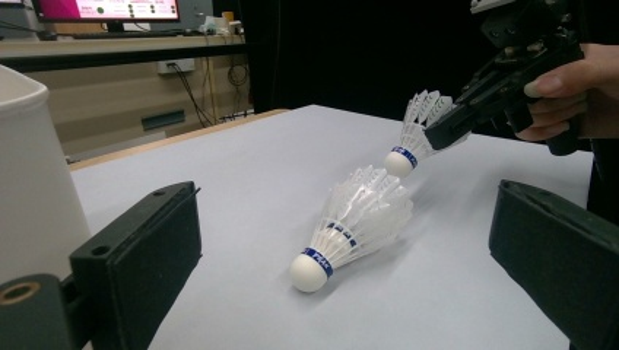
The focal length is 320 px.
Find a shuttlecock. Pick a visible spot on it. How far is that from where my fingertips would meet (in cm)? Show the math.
Where the fingertips would meet: pixel (336, 195), depth ≈ 11.4 cm
Shuttlecock: pixel (368, 207), depth ≈ 24.0 cm
Forward = object depth - fingertip depth = 24.0 - 11.4 = 12.6 cm
Right of the fingertips ≈ 3.5 cm
Down from the fingertips ≈ 1.8 cm
Total distance = √(forward² + right² + down²) = √(12.6² + 3.5² + 1.8²) = 13.2 cm
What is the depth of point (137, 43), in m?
1.329
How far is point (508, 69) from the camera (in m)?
0.278
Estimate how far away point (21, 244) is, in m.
0.084
